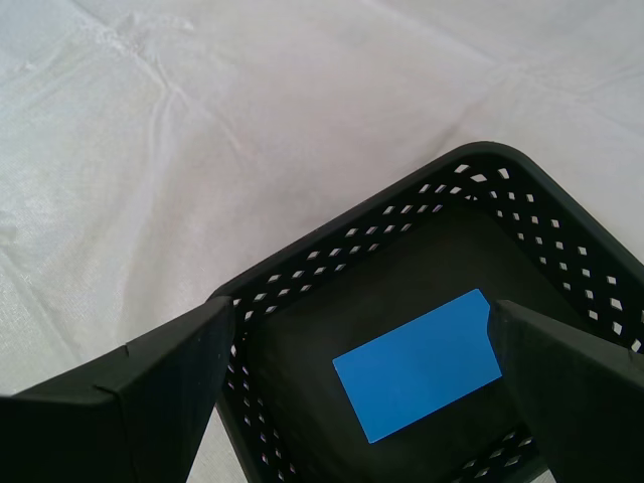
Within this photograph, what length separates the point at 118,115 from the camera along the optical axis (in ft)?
1.06

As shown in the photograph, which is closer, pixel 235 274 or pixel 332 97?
pixel 235 274

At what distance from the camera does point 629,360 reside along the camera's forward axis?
0.224 ft

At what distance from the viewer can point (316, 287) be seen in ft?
0.78

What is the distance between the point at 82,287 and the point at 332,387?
7.21 inches

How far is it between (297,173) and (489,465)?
0.21m

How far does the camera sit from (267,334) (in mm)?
235

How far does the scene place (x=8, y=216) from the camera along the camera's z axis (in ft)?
0.96

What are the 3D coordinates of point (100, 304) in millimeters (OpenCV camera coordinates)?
(-151, 40, 256)

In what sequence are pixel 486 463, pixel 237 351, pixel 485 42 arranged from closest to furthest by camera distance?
pixel 486 463, pixel 237 351, pixel 485 42

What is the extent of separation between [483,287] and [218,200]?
0.19 meters

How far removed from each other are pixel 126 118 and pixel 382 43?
22.2cm

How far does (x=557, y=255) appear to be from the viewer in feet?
0.68

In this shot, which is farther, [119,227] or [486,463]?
[119,227]

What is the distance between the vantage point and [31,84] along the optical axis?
35.1 cm

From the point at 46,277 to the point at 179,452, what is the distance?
255mm

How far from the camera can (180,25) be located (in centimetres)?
36.0

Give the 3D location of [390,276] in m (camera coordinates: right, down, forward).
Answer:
(0.038, 0.020, 0.239)

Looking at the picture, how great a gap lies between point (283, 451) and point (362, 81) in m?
0.27

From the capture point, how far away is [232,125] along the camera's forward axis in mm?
305

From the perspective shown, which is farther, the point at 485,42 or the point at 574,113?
the point at 485,42

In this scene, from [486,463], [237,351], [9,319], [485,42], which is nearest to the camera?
[486,463]

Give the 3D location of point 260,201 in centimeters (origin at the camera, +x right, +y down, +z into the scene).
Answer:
(-4.8, -2.9, 27.4)
